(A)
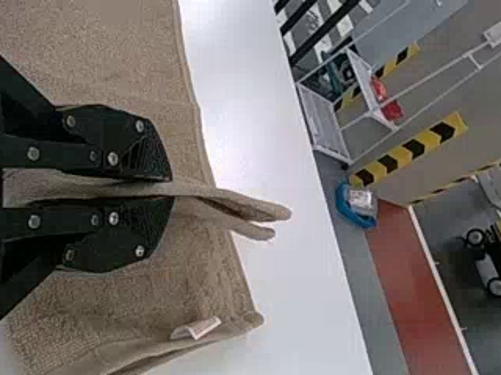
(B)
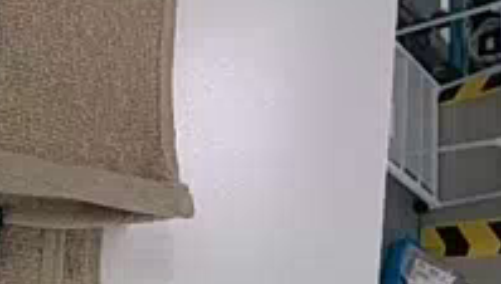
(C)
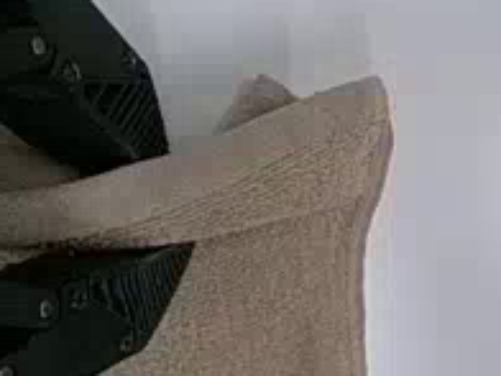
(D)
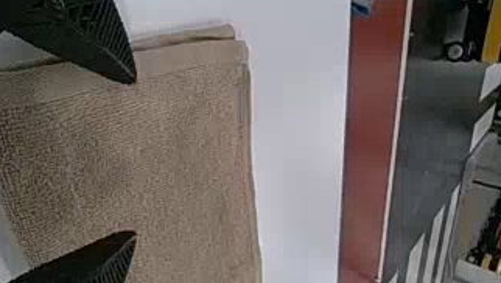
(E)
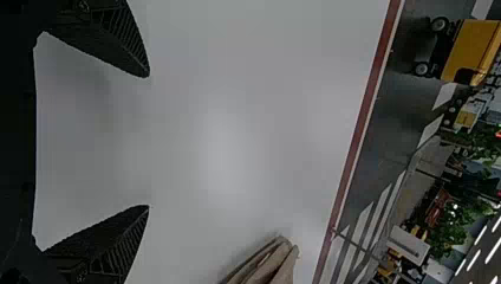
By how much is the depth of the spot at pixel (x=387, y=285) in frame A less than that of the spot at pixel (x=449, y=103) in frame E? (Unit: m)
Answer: 4.86 m
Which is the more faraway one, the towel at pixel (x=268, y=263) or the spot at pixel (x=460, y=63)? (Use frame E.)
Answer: the spot at pixel (x=460, y=63)
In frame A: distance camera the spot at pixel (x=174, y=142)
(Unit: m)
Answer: 0.33 m
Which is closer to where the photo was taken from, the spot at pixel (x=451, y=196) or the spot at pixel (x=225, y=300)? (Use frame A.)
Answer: the spot at pixel (x=225, y=300)
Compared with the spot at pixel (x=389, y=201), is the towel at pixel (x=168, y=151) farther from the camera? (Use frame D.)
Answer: no
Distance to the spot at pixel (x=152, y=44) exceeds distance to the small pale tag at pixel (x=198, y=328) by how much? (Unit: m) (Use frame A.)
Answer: 0.13 m
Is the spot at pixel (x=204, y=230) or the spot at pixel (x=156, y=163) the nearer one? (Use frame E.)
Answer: the spot at pixel (x=156, y=163)
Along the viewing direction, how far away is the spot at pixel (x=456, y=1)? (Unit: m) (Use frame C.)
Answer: 0.26 m
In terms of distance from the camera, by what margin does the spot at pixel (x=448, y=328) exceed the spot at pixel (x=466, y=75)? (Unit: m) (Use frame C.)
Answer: 0.04 m
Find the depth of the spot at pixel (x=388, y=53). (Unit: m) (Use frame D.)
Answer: 2.42 m
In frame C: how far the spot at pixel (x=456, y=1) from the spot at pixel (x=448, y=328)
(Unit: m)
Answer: 0.19 m
